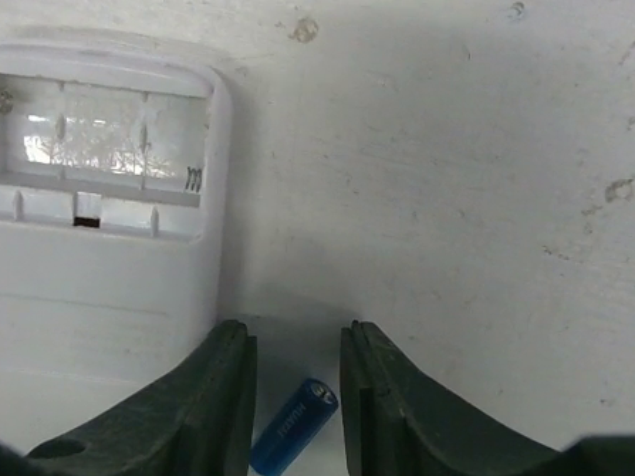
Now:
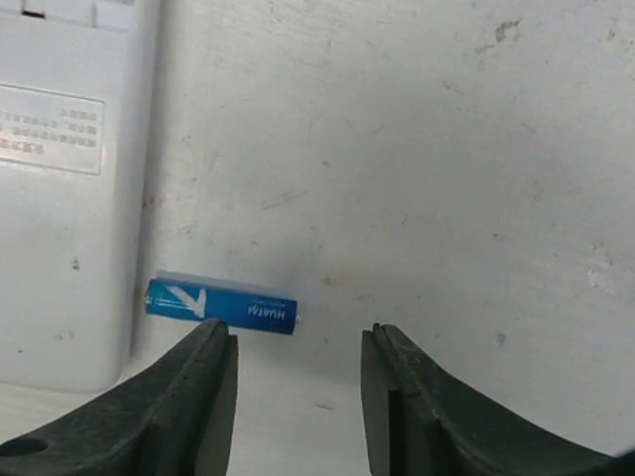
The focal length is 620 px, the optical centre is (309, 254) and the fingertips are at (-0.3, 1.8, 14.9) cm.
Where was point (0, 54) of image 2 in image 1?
[52, 270]
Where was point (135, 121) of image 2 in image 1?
[203, 320]
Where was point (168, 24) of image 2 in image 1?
[237, 207]
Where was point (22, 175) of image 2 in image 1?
[79, 386]
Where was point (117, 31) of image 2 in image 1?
[181, 240]
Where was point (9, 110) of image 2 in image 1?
[63, 325]
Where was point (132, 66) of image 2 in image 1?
[200, 274]
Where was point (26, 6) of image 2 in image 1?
[78, 212]
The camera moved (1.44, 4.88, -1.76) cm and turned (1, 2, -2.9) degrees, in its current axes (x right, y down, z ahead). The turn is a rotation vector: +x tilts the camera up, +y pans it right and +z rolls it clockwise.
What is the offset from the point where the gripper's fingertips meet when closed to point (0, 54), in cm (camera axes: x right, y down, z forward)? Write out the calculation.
Match in image 1: (52, 270)
Lens distortion: small
Without the rotation = (52, 270) rotated by (-1, -2, 2.9) degrees = (25, 267)
Parallax in y = 267 - 54 = 213 px
Pixels from centre = 267 - 254 = 13 px
Depth = (focal length * move down - pixels from centre * move ahead) / parallax = (620 * 4.88 - 13 * (-1.76)) / 213 = (3025.6 - (-22.88)) / 213 = 3048.48 / 213 = 14.3 cm
Right of the camera = (x - centre x) * depth / focal length = (0 - 309) * 14.3 / 620 = -7.1 cm
Down from the camera = (y - centre y) * depth / focal length = (54 - 254) * 14.3 / 620 = -4.6 cm
Offset = (right, down, depth) - fingertips = (-7.1, -4.6, 14.3) - (-0.3, 1.8, 14.9) = (-6.8, -6.4, -0.6) cm
Between the fingers? no
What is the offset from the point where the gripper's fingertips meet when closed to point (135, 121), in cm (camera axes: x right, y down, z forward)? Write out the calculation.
Match in image 1: (203, 320)
Lens distortion: small
Without the rotation = (203, 320) rotated by (-1, -2, 2.9) degrees = (177, 325)
Parallax in y = 325 - 121 = 204 px
Pixels from centre = 325 - 254 = 71 px
Depth = (focal length * move down - pixels from centre * move ahead) / parallax = (620 * 4.88 - 71 * (-1.76)) / 204 = (3025.6 - (-124.96)) / 204 = 3150.56 / 204 = 15.4 cm
Right of the camera = (x - centre x) * depth / focal length = (135 - 309) * 15.4 / 620 = -4.3 cm
Down from the camera = (y - centre y) * depth / focal length = (121 - 254) * 15.4 / 620 = -3.3 cm
Offset = (right, down, depth) - fingertips = (-4.3, -3.3, 15.4) - (-0.3, 1.8, 14.9) = (-4.0, -5.1, 0.5) cm
Between the fingers? no
